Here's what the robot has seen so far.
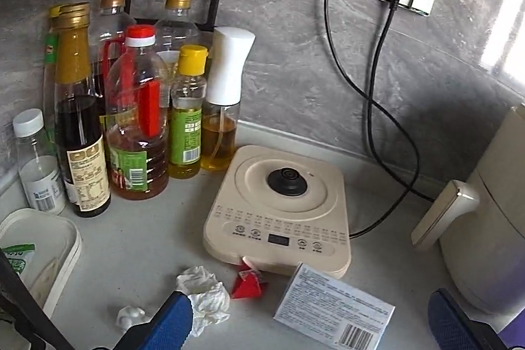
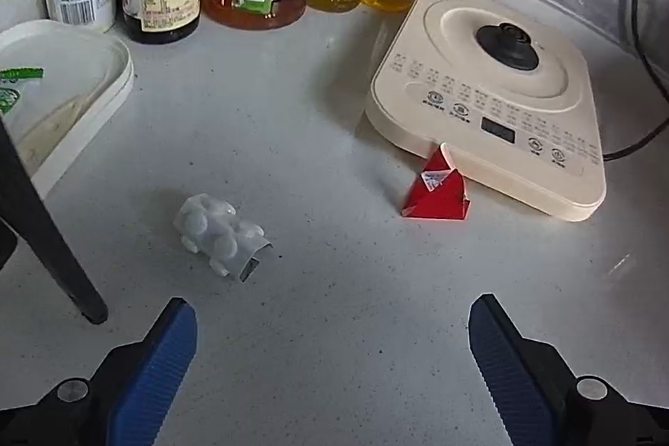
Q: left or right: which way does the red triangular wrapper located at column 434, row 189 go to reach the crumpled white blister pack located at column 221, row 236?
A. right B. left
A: B
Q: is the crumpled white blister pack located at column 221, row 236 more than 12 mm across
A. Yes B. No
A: A
